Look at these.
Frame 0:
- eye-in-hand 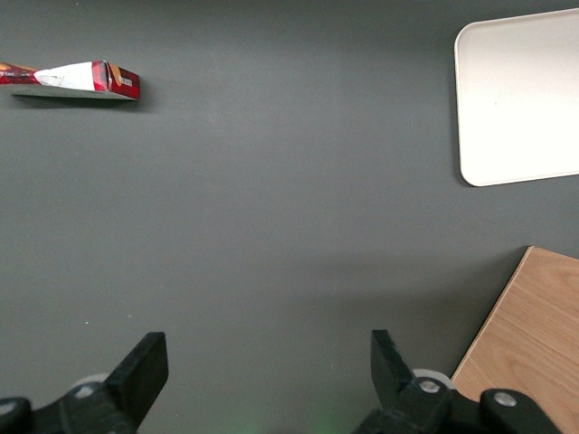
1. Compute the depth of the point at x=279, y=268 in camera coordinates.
I'd say 64.0 centimeters.
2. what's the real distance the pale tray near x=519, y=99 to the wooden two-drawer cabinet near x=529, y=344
Roughly 39.8 centimeters.
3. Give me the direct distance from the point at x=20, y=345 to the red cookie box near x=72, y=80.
~51.6 centimeters
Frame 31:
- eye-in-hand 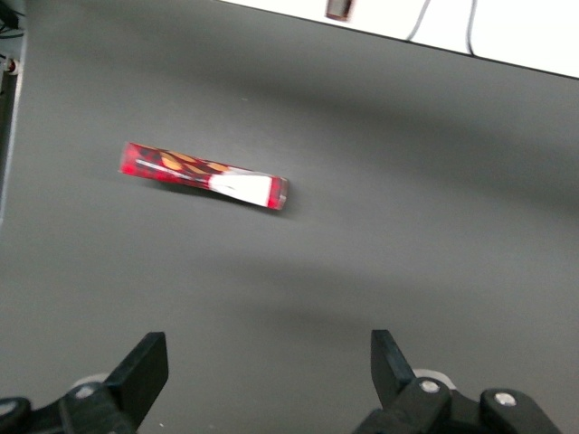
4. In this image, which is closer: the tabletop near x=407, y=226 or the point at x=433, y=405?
The point at x=433, y=405 is the nearer one.
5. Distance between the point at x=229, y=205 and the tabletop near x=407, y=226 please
Around 28.5 centimeters, point to point.
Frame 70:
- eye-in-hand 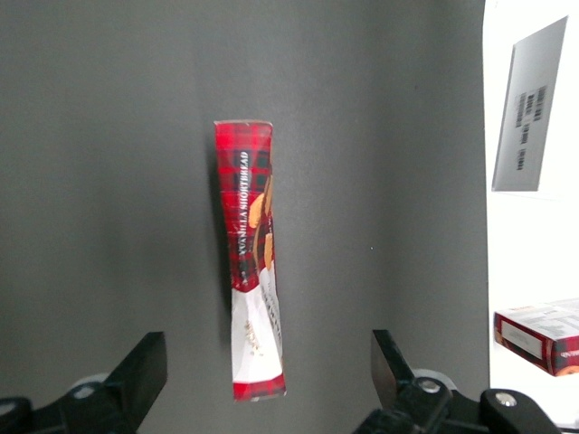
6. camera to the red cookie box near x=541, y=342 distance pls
About 34.9 centimeters from the camera.
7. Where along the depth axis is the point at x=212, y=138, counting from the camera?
The camera is 34.9 centimeters from the point at x=212, y=138.
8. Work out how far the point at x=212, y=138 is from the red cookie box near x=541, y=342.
I get 38.7 centimeters.
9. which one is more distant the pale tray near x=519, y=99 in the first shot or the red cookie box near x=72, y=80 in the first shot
My answer is the pale tray.
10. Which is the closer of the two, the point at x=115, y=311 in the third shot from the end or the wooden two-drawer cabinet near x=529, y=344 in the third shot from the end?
Closer: the wooden two-drawer cabinet near x=529, y=344 in the third shot from the end
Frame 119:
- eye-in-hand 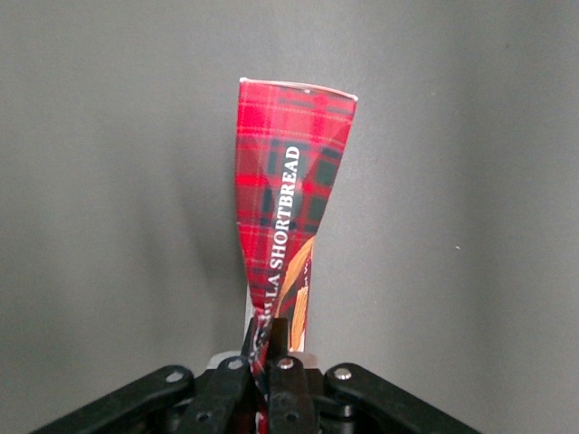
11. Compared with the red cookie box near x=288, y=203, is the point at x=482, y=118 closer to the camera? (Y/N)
N.
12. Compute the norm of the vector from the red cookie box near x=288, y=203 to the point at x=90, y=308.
Just about 26.4 centimeters.
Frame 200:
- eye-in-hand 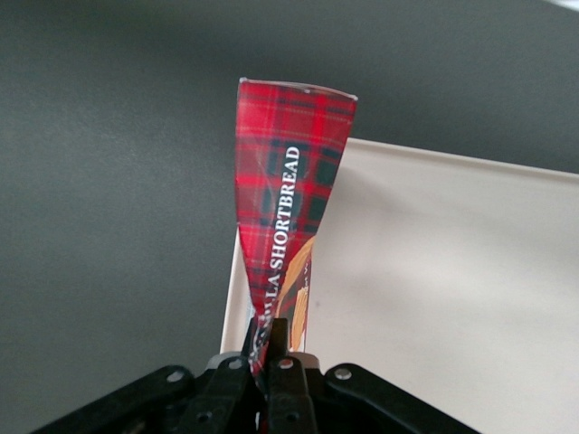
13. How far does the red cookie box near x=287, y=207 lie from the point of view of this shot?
It's roughly 12.2 centimeters from the lens.
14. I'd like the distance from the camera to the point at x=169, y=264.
About 27.4 centimeters.
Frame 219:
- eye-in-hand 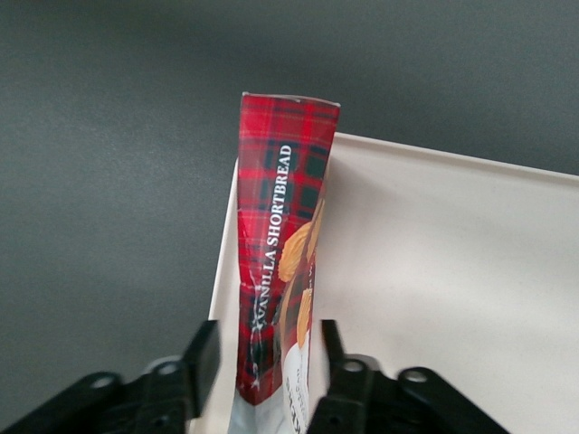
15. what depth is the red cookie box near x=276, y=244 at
Roughly 13.5 centimeters from the viewpoint.
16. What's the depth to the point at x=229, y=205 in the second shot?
The point at x=229, y=205 in the second shot sits about 55.7 centimeters away.
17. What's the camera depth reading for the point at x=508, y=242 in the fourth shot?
Somewhere near 31.1 centimeters.
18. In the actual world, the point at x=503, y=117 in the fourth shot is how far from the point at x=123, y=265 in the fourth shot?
About 35.3 centimeters apart.
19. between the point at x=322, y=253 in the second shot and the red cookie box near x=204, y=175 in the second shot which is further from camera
the point at x=322, y=253 in the second shot
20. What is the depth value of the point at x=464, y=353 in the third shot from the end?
Depth: 31.9 centimeters.
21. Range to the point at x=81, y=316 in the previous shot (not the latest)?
Maybe 27.1 centimeters.
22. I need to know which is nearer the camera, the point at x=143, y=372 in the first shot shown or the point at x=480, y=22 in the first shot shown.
The point at x=143, y=372 in the first shot shown, it seems.
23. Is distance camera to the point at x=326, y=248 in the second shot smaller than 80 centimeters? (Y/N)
Y.
